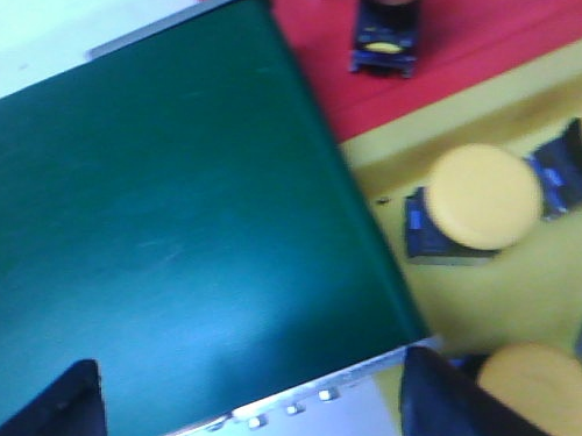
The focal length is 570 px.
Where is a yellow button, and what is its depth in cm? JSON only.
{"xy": [484, 195], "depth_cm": 20.2}
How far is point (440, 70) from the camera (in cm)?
26.1
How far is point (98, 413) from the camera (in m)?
0.11
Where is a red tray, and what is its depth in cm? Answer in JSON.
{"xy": [487, 24], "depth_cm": 29.3}
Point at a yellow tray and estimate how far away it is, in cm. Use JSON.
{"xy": [533, 294], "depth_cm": 26.9}
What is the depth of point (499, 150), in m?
0.20
